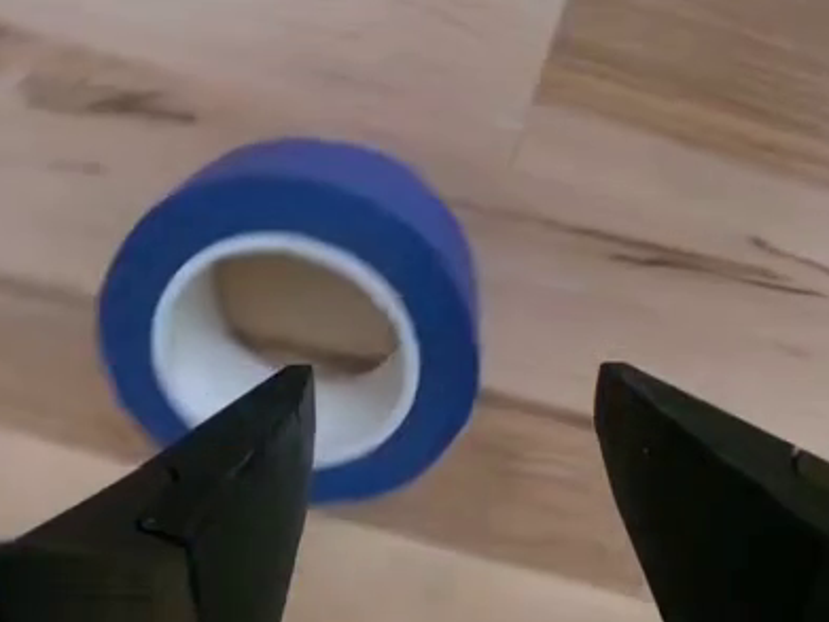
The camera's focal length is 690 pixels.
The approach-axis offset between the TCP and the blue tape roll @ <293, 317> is 1.3 in.
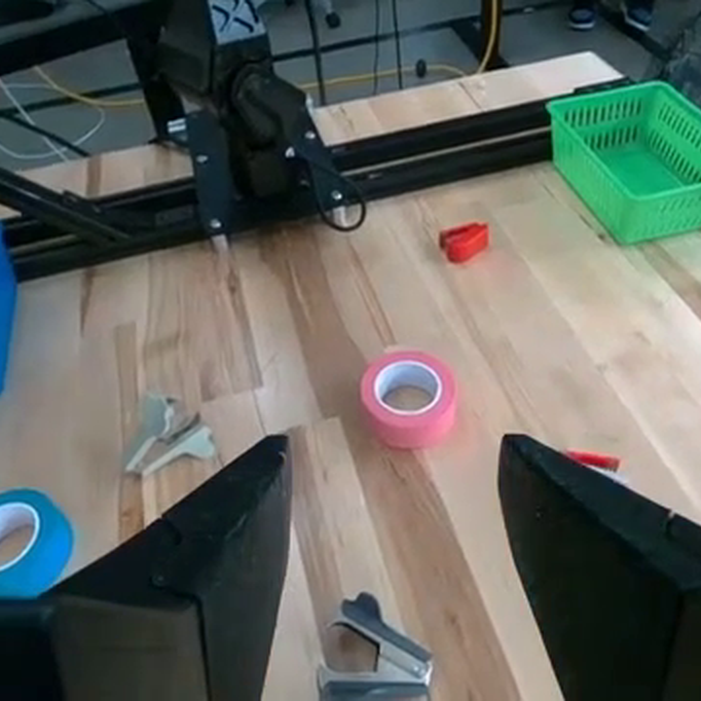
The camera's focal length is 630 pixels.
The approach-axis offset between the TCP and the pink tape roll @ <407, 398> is 11.6 in.
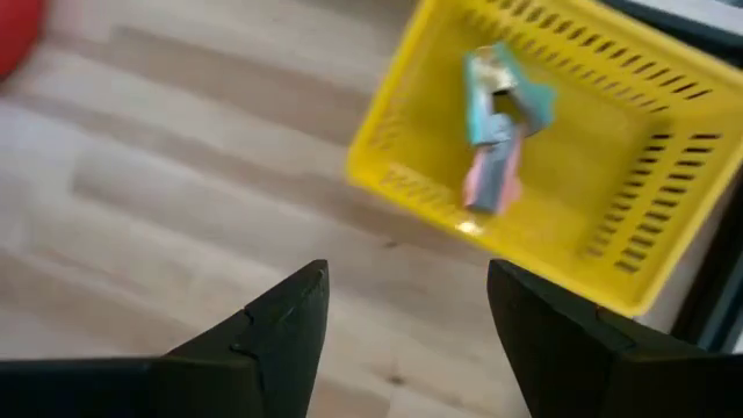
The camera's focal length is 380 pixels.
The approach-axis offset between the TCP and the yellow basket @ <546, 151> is 4.7 in.
